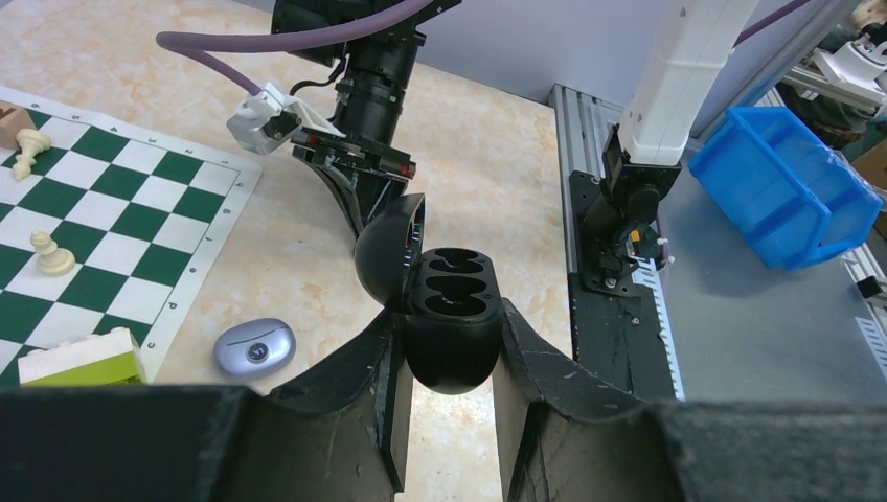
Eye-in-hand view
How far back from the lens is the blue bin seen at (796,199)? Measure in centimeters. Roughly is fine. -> 60
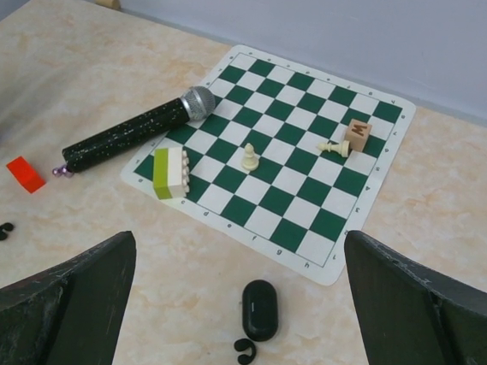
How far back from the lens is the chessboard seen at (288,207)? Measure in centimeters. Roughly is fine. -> 49
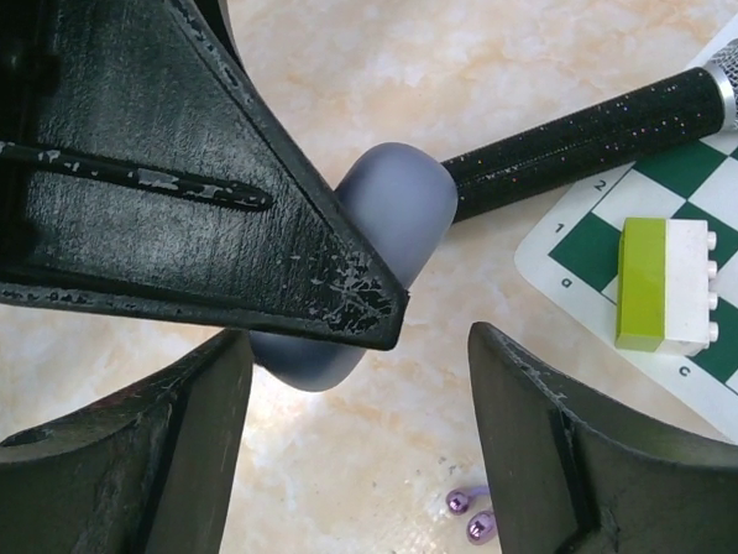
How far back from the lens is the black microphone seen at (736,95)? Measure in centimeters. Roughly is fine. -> 28
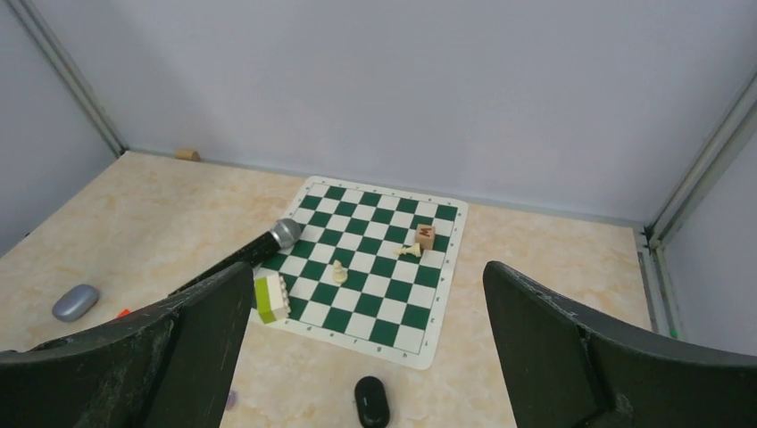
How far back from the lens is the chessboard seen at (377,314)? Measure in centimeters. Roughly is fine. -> 58
